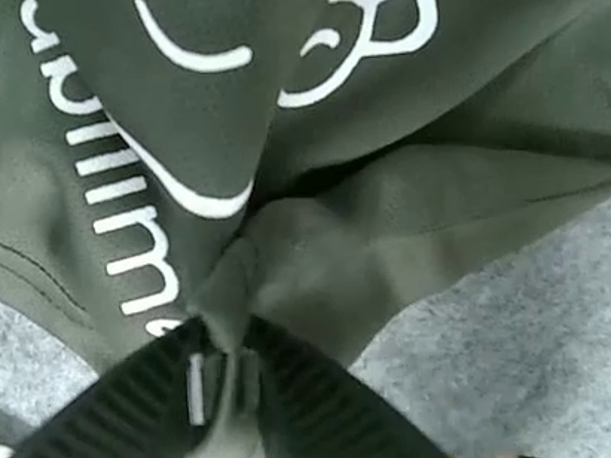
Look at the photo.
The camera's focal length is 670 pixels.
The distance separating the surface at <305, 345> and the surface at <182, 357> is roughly 2.2 centimetres.
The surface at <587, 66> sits 16.0 centimetres from the camera.
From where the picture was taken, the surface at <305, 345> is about 12.2 centimetres away.
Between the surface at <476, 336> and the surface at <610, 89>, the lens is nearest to the surface at <610, 89>.
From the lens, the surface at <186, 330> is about 12.5 centimetres away.
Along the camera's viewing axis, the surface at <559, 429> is 23.4 centimetres out.
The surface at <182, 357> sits 11.6 centimetres from the camera.
